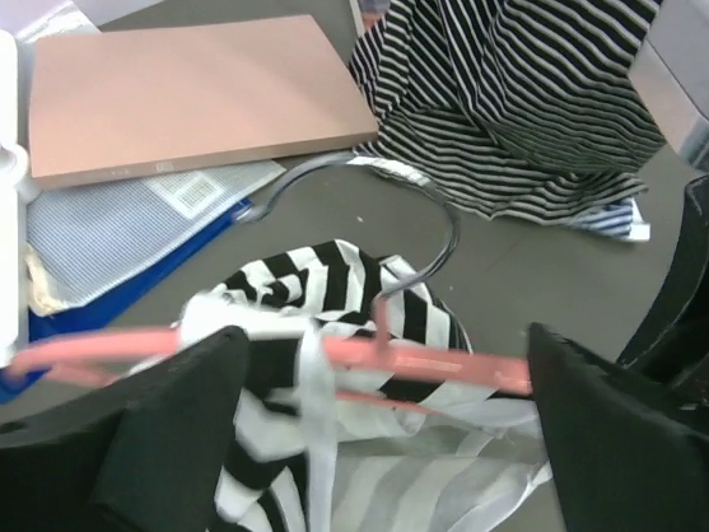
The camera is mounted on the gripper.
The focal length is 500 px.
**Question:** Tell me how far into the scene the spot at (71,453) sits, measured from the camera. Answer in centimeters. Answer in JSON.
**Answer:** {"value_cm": 7.0}

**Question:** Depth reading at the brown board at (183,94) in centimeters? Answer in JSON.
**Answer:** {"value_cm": 49.9}

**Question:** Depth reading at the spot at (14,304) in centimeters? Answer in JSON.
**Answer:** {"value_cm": 37.7}

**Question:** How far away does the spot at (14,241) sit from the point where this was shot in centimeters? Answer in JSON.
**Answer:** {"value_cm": 40.5}

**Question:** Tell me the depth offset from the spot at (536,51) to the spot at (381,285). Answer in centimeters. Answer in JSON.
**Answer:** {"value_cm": 6.5}

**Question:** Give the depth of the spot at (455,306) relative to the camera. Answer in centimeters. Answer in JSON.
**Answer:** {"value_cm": 42.7}

